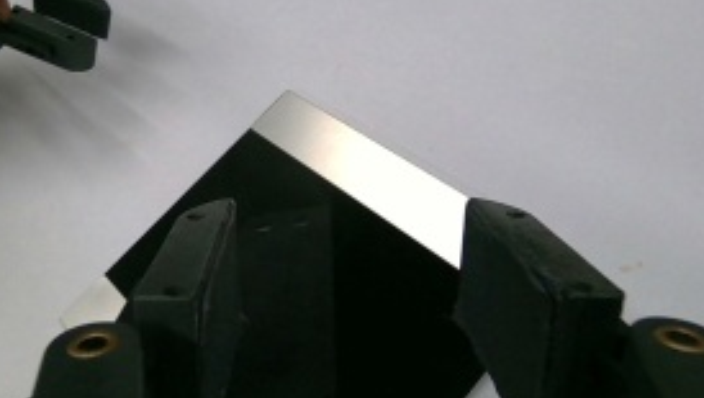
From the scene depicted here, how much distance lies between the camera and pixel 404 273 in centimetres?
23.1

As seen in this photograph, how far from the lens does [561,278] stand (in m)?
0.08

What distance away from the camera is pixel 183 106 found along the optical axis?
30.1 centimetres

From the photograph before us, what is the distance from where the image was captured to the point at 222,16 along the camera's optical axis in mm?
331

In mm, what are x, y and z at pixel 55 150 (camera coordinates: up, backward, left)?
(28, -304, 169)

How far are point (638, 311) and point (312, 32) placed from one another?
0.683 feet

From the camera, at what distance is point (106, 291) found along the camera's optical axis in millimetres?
254

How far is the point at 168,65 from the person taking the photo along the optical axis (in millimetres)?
319

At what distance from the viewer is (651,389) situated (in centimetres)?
6.4

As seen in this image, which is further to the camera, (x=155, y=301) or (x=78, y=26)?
(x=78, y=26)

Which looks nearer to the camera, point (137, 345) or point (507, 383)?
point (137, 345)

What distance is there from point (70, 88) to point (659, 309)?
0.32m

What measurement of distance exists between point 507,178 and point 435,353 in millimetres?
82

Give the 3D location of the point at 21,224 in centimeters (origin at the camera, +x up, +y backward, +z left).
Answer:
(-1.4, -28.3, 17.6)

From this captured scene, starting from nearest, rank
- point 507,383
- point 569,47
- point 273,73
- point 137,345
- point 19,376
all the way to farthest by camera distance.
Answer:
point 137,345 → point 507,383 → point 19,376 → point 569,47 → point 273,73

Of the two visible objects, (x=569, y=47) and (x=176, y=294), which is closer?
(x=176, y=294)

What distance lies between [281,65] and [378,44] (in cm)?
5.3

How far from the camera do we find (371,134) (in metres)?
0.27

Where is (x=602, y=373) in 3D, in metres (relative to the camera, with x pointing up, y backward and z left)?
(-0.023, -0.075, -0.032)

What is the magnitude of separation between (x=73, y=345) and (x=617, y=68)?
26.1 cm

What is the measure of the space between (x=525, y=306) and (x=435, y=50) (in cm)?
22.4

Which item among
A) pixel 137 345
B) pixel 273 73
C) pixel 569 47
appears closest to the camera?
pixel 137 345

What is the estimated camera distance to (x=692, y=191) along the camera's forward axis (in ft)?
0.75
